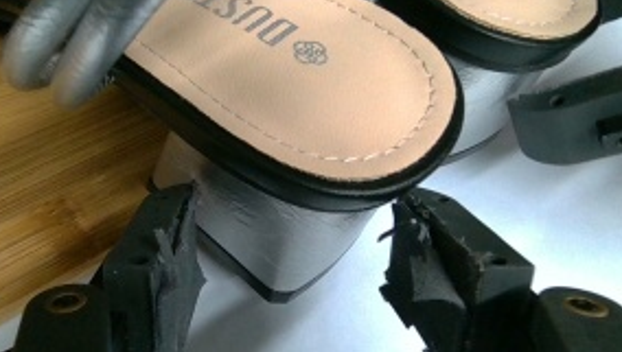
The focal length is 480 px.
Q: Which is at a greater distance from the camera, point (246, 208) or point (550, 232)?
A: point (550, 232)
Q: Is it point (259, 280) or point (563, 259) that's closer to the camera?
A: point (259, 280)
Q: What is the distance between the camera and point (143, 114) (millimetres)? Leave out the unit.
A: 143
Q: How far does point (524, 77) lie from the point of view of this shot (millimetres)? Leave out the unit.
A: 129
